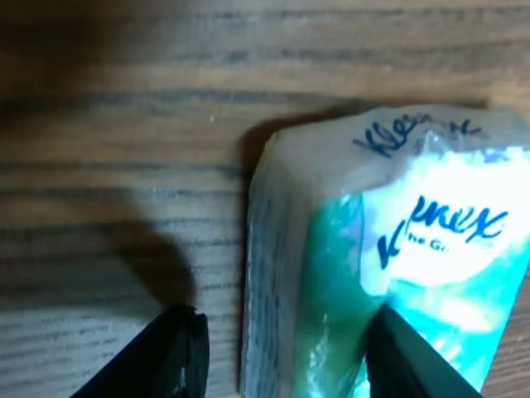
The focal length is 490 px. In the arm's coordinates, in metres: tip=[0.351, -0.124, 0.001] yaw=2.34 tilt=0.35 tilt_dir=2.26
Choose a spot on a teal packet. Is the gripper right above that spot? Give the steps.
Teal packet: pixel (403, 193)
Where the gripper would land: (277, 330)
Gap right in the picture ≈ 0.016 m
Gap up in the picture ≈ 0.034 m
Picture right, in the arm's axes = (cos(yaw), sin(yaw)) = (cos(2.34), sin(2.34)) = (-0.696, 0.718)
Picture up, in the arm's axes = (-sin(yaw), cos(yaw)) = (-0.718, -0.696)
Move = gap right × picture right + gap up × picture up = 0.016 × (-0.696, 0.718) + 0.034 × (-0.718, -0.696) = (-0.036, -0.012) m
New position = tip + move = (0.351, -0.124) + (-0.036, -0.012) = (0.315, -0.136) m
Distance to move = √((-0.036)² + (-0.012)²) = 0.038 m
Lined up (within 0.02 m)? 0.038 ≥ 0.02, so no
